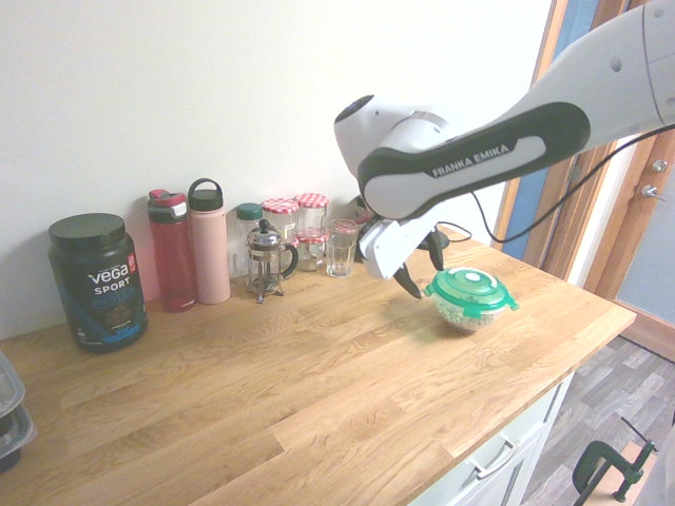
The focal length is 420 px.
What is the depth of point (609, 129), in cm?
38.2
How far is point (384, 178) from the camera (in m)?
0.483
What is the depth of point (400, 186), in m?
0.478
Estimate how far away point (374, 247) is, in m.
0.638
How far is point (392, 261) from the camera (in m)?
0.668
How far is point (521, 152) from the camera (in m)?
0.403
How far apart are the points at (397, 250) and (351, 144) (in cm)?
18.7
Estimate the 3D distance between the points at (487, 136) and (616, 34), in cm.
13.0
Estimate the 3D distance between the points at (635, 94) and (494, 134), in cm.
11.6
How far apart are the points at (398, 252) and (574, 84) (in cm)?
35.4
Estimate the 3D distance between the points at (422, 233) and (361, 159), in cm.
18.6
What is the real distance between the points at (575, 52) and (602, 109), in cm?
6.2
